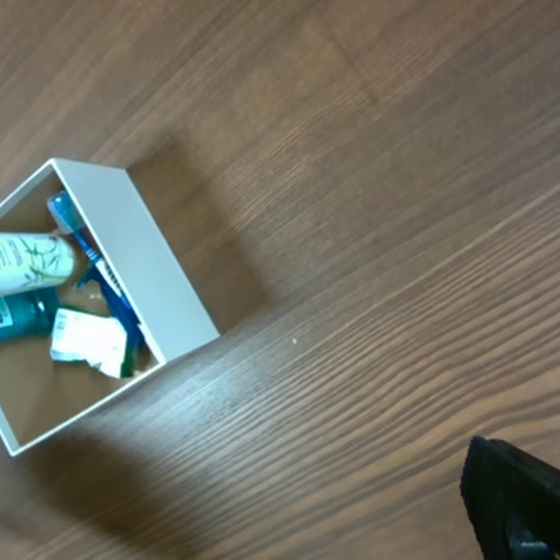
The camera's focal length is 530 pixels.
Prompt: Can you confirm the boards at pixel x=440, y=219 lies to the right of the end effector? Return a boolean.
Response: true

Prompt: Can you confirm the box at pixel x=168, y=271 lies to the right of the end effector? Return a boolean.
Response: false

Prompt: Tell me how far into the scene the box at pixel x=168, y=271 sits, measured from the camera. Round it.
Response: about 18 inches

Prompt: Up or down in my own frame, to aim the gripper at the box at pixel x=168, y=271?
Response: down

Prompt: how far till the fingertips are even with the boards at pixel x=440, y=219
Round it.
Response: about 12 inches

